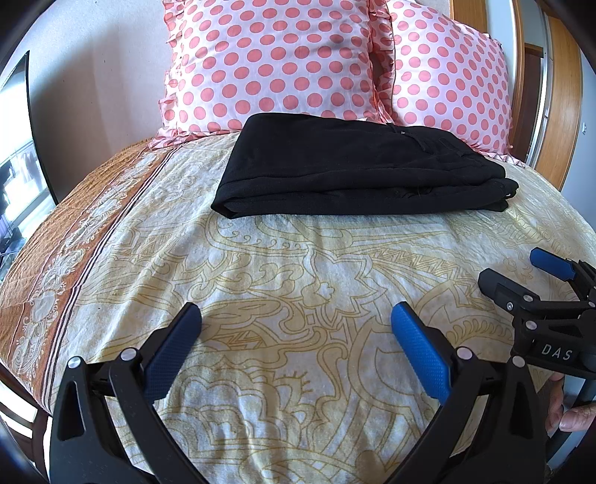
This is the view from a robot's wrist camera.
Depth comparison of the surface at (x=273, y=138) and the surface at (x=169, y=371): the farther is the surface at (x=273, y=138).
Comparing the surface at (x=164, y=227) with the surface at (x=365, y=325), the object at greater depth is the surface at (x=164, y=227).
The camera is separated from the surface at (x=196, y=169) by 0.263 m.
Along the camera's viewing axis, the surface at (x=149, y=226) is 0.177 m out.
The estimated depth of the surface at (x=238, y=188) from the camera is 0.175 m.
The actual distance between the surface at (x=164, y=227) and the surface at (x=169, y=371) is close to 0.138 m.
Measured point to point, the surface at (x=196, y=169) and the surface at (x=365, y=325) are 0.262 m apart.
